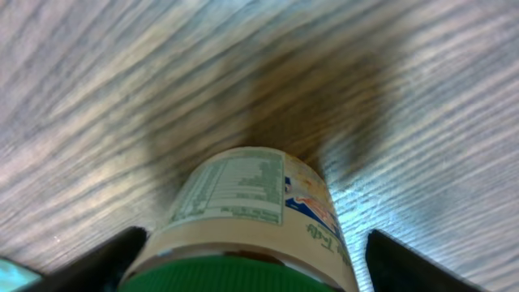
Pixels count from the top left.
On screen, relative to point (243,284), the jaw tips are higher.
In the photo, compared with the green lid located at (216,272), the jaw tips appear higher.
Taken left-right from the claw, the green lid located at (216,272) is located 0.8 centimeters to the left.
